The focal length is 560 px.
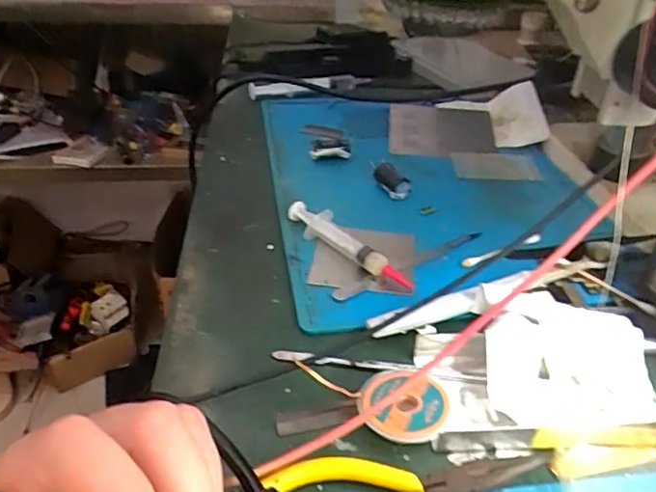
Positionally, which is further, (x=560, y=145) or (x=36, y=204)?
(x=36, y=204)

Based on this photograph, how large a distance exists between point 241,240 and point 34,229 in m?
1.361

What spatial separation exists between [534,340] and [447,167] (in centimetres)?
21.1

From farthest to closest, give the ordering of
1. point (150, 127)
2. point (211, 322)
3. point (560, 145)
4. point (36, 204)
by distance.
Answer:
point (36, 204)
point (150, 127)
point (560, 145)
point (211, 322)

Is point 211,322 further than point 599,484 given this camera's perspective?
Yes

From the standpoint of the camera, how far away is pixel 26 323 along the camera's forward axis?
1.192 metres

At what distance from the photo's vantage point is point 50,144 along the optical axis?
3.225 feet

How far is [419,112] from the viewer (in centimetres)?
53.5

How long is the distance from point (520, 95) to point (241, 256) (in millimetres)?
307

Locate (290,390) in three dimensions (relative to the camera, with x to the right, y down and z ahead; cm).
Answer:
(-1.8, 7.2, 27.8)

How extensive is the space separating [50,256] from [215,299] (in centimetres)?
131.7

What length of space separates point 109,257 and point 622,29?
1.307 m

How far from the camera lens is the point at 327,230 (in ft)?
1.252

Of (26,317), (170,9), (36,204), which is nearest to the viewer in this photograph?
(170,9)

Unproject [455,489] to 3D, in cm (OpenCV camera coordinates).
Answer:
(5.4, 10.3, 23.2)

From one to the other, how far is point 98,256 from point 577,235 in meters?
1.363

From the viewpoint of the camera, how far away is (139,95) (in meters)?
1.024

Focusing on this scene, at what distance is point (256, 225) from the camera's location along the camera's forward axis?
0.403m

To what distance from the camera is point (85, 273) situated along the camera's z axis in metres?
1.422

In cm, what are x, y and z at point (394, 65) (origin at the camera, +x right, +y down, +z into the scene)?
(7.1, -19.3, 59.1)

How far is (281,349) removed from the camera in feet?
1.008

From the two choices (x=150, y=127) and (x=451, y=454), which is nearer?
(x=451, y=454)

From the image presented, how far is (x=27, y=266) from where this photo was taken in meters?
1.448
